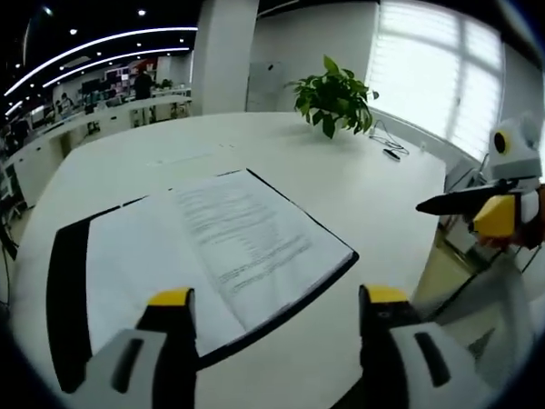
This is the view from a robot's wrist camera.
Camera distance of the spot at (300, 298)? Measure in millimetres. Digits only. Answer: 196
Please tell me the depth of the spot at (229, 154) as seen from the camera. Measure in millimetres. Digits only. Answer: 524
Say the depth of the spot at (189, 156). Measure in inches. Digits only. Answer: 19.3
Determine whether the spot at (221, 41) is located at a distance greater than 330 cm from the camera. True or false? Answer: false
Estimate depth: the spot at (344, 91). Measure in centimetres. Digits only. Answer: 66.0
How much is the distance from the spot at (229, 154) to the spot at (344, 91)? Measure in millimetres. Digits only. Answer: 555
